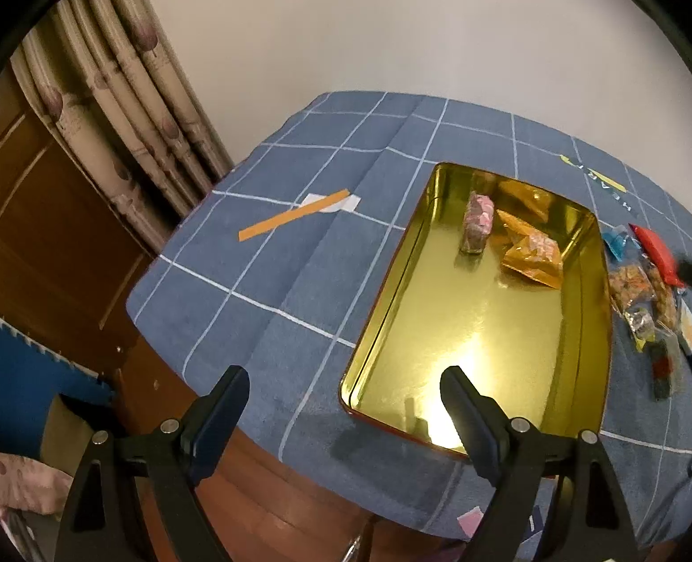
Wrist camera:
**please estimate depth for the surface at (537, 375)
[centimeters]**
Somewhere near 16.8 centimeters.

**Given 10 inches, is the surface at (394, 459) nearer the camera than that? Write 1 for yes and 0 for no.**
1

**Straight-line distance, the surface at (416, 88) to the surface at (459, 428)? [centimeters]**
It's about 56.8 centimeters.

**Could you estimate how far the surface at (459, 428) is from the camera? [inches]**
Approximately 3.2 inches.

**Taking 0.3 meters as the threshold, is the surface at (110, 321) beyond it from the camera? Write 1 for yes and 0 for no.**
1

